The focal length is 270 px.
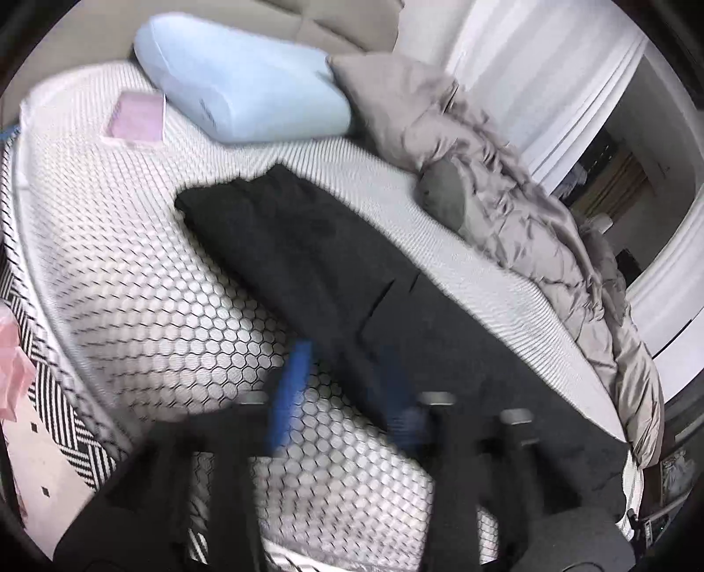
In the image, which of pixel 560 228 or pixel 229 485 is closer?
pixel 229 485

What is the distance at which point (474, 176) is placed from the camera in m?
0.586

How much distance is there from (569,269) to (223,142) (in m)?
0.984

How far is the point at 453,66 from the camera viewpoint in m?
1.429

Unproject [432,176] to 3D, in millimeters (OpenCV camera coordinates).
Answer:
(187, -224, 536)

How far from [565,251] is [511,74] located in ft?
5.604

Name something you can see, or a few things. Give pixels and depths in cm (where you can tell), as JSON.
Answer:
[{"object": "mattress", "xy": [145, 281]}, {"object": "light blue pillow", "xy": [247, 88]}, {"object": "black-and-white patterned rug", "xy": [66, 405]}, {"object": "crumpled grey duvet", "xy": [527, 210], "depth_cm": 69.9}, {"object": "pink packet", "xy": [135, 117]}, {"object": "black pants", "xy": [334, 264]}]

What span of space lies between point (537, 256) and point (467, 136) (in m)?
0.391

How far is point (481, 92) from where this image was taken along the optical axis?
151.1 centimetres

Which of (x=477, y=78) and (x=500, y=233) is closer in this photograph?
(x=500, y=233)

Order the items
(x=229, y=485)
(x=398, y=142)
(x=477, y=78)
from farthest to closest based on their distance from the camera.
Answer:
(x=477, y=78) → (x=398, y=142) → (x=229, y=485)

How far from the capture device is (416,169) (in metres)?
0.612

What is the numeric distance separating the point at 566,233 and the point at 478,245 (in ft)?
1.482

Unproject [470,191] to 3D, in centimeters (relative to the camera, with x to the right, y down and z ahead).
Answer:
(28.0, -20.0, 54.5)

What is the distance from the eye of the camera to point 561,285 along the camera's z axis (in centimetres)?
66.5

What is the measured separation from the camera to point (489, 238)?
56.9 centimetres

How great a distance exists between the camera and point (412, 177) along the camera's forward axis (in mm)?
647

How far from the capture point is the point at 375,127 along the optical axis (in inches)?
20.97
